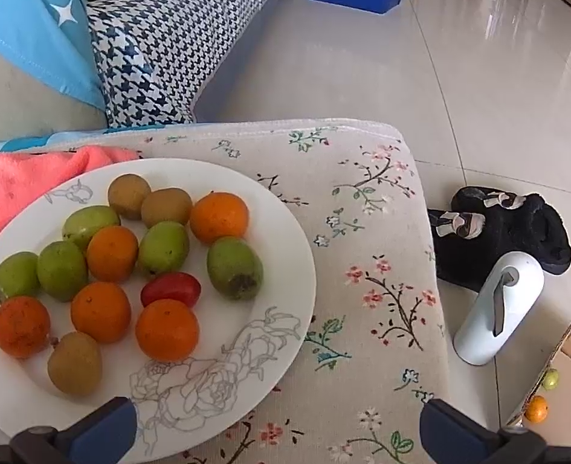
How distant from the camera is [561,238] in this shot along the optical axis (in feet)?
2.203

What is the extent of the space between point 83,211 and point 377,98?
0.915m

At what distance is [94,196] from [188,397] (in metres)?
0.161

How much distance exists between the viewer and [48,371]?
0.599ft

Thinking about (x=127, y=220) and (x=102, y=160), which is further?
(x=102, y=160)

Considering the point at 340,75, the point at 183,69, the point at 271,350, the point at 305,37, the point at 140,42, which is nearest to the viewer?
the point at 271,350

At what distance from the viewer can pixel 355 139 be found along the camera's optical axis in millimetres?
340

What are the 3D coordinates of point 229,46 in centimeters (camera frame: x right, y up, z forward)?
(-11.0, 38.1, 86.0)

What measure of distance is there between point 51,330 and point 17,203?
0.113 metres

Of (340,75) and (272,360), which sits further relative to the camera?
(340,75)

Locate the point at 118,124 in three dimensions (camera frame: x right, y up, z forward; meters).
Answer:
(-0.177, 0.120, 0.451)

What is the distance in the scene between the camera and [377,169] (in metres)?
0.322

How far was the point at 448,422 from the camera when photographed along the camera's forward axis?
0.341 feet

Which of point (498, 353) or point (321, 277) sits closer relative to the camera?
point (321, 277)

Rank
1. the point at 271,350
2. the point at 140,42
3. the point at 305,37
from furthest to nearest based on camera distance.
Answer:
the point at 305,37
the point at 140,42
the point at 271,350

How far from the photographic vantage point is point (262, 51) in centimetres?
120.8

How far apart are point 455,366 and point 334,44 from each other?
102.9 centimetres

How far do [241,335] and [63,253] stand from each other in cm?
10.5

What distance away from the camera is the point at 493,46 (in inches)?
55.13

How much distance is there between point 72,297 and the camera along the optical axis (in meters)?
0.225

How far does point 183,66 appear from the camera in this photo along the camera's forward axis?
63.5cm

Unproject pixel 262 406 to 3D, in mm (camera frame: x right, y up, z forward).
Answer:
(-11, -81, 197)

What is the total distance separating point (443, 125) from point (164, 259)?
0.894 meters
